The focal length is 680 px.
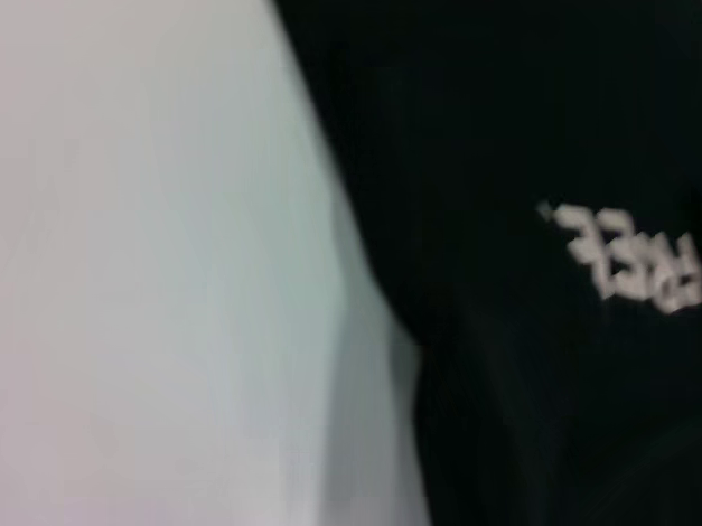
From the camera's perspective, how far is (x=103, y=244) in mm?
208

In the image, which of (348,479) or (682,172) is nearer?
(348,479)

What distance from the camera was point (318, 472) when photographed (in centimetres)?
23.2

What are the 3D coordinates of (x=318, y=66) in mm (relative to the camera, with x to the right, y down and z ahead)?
(-13, -82, 284)

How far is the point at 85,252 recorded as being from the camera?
20.4 centimetres

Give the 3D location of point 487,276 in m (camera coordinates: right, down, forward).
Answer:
(0.060, 0.006, 0.300)

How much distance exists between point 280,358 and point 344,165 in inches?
3.49

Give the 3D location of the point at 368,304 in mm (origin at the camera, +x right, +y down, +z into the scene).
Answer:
(7, 17, 268)

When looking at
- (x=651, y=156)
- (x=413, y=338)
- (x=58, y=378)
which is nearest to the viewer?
(x=58, y=378)

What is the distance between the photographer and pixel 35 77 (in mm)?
210

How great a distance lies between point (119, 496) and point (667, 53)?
0.462 metres

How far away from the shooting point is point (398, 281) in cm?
27.6

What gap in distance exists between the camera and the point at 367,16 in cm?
31.0

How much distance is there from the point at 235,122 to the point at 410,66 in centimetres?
10.1

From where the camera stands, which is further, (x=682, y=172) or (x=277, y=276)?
(x=682, y=172)

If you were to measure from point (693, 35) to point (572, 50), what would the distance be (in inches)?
7.09

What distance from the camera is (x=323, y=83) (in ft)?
0.930

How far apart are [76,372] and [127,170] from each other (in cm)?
6.6

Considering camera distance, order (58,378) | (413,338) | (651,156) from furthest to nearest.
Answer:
(651,156) > (413,338) > (58,378)

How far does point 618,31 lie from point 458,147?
20.2cm

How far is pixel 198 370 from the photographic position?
8.47 inches

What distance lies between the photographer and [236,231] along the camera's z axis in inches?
9.39
